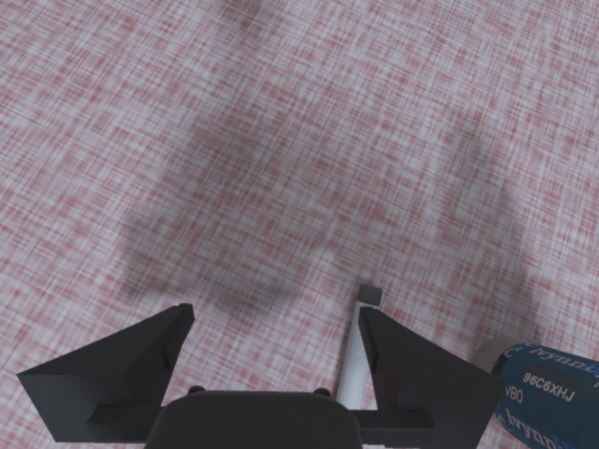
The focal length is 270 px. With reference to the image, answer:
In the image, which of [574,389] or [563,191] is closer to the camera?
[574,389]

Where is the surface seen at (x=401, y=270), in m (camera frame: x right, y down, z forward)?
(0.058, 0.027, 0.157)

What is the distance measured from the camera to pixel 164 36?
0.172 meters

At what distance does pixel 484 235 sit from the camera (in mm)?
164

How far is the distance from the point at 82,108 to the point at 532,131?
0.922 feet

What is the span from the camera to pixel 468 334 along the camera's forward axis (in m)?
0.153

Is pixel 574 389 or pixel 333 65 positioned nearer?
pixel 574 389

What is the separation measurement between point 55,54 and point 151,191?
10.6 cm

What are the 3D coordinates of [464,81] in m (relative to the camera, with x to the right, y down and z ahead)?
(0.110, -0.095, 0.181)

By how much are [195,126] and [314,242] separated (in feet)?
0.328

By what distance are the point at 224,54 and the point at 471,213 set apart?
18.3 cm

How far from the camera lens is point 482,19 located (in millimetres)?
191

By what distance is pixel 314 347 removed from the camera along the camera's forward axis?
14.7 centimetres

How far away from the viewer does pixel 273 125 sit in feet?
0.548

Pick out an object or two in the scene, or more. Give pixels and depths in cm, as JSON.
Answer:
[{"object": "marker", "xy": [357, 353], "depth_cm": 13.6}]

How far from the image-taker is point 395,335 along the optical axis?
0.102m

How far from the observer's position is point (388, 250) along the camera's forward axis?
0.519ft
